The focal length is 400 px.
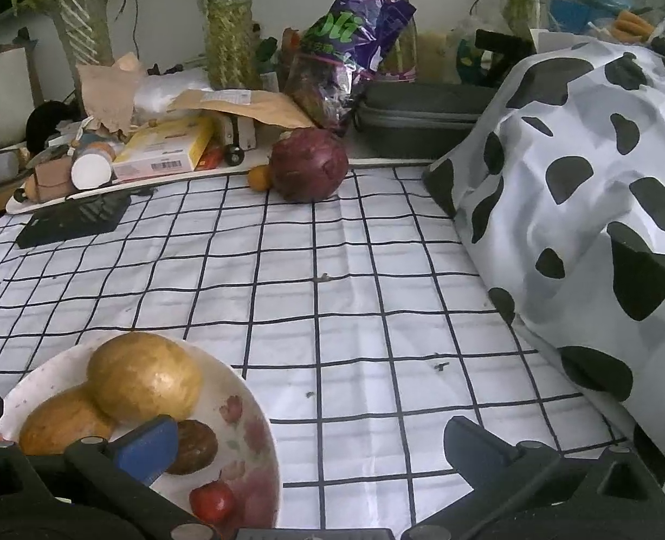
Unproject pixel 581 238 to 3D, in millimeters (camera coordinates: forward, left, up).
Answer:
(270, -191, 30)

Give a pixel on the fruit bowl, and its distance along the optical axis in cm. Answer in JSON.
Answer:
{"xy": [254, 411], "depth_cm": 19.6}

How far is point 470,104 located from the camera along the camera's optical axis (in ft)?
1.328

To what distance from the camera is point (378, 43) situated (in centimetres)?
44.8

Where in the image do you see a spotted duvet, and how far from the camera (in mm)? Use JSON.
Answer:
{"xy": [616, 188], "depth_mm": 276}

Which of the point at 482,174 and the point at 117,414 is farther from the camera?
the point at 482,174

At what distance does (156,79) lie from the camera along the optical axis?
539 millimetres

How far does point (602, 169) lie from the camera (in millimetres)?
287

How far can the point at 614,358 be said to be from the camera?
19.7 cm

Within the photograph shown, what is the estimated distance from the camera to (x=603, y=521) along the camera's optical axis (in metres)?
0.047

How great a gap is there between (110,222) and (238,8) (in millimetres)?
338

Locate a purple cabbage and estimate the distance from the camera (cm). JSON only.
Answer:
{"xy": [310, 171], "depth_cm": 36.4}

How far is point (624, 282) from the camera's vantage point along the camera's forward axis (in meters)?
0.212

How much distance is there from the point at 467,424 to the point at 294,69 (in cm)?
51.1

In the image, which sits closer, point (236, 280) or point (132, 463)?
point (132, 463)

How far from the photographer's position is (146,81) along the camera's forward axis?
533 mm

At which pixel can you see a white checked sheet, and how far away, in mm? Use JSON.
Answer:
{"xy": [345, 291], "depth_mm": 302}

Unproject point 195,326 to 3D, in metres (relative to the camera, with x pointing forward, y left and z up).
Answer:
(0.281, 0.099, -0.040)

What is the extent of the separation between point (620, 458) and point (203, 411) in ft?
0.683

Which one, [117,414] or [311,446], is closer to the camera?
[117,414]

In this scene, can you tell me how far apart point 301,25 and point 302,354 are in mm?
945
